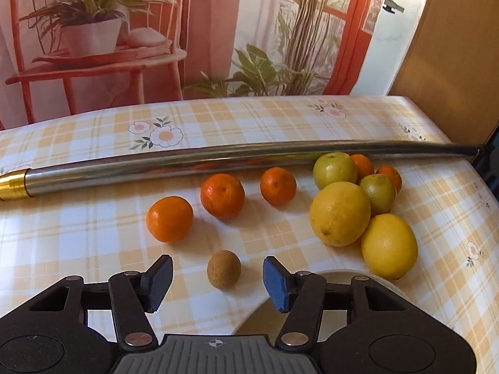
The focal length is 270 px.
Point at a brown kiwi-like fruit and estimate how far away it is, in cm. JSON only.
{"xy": [224, 266], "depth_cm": 18.9}
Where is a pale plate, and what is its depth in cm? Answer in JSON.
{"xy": [265, 321], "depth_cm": 16.6}
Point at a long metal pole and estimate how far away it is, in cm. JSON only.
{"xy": [178, 162], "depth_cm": 24.4}
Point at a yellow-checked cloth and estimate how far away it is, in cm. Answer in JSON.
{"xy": [3, 253], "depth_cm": 18.8}
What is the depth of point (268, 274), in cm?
12.4
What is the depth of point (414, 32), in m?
0.395
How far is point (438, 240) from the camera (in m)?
0.240
